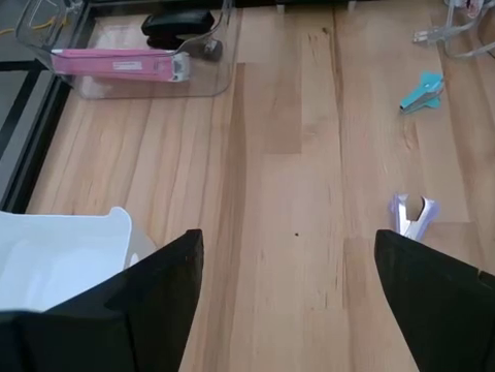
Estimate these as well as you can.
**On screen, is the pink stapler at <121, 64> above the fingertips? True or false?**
true

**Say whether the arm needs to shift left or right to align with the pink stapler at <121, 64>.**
left

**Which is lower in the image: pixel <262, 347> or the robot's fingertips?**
pixel <262, 347>

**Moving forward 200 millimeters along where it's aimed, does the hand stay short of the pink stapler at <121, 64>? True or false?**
true

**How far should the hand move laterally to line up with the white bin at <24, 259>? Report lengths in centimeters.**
left by 28.5 centimeters

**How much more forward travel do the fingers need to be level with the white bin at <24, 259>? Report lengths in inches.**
roughly 9.1 inches

